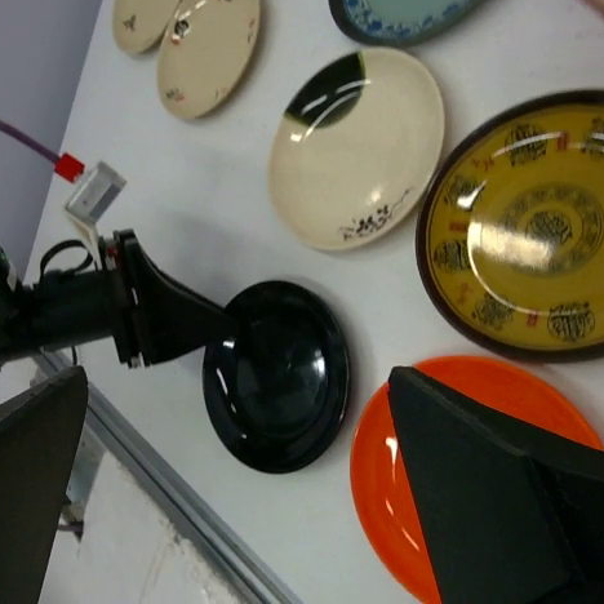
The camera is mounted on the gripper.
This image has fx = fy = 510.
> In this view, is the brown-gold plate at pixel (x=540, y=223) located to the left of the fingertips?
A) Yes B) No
B
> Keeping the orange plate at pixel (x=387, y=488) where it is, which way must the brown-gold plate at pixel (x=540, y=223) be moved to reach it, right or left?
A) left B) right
A
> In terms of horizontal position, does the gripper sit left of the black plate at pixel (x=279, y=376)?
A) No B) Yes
B
